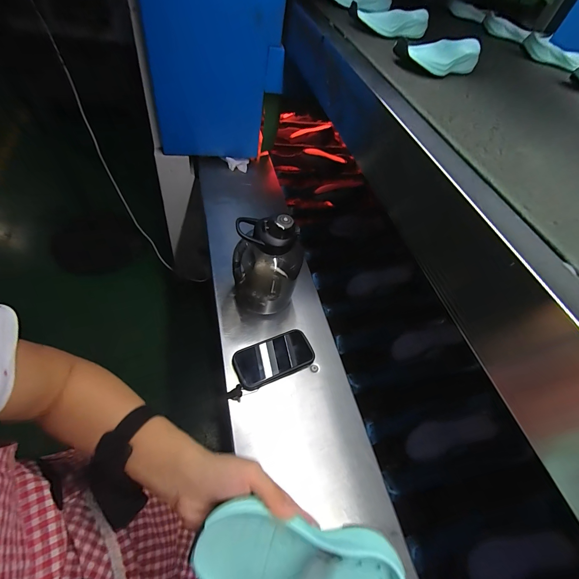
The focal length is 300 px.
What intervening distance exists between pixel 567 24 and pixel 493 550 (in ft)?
4.457

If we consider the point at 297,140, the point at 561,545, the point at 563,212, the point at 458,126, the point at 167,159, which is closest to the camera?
the point at 563,212

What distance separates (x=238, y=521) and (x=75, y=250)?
224.7 centimetres

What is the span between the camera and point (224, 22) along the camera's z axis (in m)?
0.770

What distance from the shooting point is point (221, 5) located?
734mm

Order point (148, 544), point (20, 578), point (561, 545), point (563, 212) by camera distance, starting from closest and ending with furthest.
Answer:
point (20, 578), point (563, 212), point (148, 544), point (561, 545)

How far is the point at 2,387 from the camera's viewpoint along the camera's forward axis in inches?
8.63

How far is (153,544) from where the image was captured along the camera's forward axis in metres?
0.361

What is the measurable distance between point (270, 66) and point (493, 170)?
755 millimetres

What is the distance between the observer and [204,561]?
0.253m

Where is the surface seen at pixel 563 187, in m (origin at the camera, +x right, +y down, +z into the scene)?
(0.320, -0.119, 0.354)

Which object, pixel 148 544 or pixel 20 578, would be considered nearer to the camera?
pixel 20 578

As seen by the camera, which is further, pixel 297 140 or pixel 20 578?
pixel 297 140

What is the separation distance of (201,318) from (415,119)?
1.247 metres

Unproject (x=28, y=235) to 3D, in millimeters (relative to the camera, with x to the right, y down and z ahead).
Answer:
(-1587, -329, 1842)

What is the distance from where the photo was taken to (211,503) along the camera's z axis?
267 mm

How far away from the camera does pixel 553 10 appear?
0.883 meters

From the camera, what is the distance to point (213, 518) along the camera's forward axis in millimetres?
253

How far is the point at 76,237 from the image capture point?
1.961m

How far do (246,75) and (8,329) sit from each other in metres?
0.929

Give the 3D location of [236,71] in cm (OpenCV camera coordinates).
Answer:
(-15.3, -63.2, 88.0)

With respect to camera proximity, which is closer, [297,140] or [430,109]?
[430,109]

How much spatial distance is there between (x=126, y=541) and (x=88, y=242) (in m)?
2.108
